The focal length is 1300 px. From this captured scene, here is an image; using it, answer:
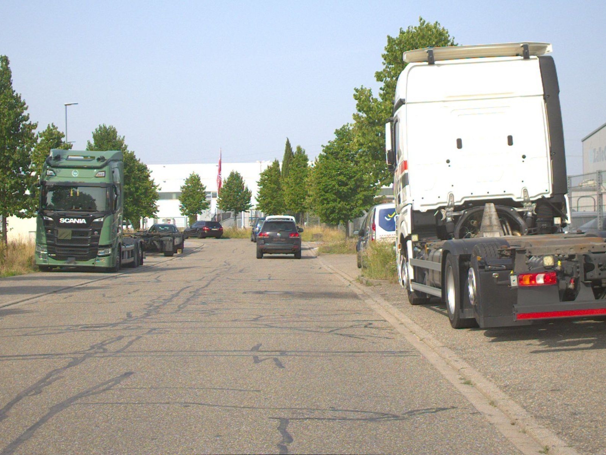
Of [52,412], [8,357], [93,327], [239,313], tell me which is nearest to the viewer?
[52,412]

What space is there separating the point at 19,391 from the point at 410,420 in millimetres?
3513

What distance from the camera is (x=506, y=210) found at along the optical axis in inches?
773

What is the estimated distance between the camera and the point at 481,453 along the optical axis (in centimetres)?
819

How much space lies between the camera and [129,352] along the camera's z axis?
13762mm

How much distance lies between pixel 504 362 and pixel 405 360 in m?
1.12

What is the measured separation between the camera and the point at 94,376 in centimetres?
1176

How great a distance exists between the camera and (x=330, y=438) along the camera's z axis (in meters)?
8.57

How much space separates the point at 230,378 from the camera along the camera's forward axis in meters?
11.6

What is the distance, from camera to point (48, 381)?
11.5 m

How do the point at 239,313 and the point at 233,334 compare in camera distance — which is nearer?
the point at 233,334

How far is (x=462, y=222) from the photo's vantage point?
19753 mm

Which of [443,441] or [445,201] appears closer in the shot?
[443,441]

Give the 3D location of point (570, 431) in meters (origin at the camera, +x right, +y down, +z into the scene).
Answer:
(1.78, 1.35, 8.69)

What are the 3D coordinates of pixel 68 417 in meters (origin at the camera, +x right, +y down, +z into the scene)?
(-1.71, 1.37, 9.41)

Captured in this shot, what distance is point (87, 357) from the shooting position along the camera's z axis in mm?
13478

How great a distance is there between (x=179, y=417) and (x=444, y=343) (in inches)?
223

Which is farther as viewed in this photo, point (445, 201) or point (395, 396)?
point (445, 201)

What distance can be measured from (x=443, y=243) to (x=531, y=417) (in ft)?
30.1

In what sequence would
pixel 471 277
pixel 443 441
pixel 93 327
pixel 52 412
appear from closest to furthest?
pixel 443 441 → pixel 52 412 → pixel 471 277 → pixel 93 327

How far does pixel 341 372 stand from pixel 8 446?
4504mm

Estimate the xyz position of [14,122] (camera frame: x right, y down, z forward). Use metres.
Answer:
(-8.68, -3.12, 38.82)

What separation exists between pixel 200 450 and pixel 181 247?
53494 millimetres
